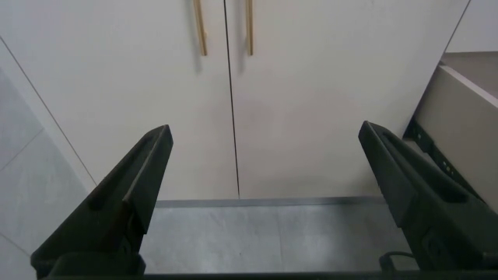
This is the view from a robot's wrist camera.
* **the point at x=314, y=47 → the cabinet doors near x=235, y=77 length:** 6.0 inches
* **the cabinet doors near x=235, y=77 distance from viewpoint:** 19.0 inches
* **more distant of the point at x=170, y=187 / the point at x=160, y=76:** the point at x=170, y=187
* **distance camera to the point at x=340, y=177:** 26.5 inches
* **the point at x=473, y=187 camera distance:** 17.6 inches
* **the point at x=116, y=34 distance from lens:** 17.0 inches
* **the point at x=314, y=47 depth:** 17.6 inches
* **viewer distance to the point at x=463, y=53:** 18.1 inches
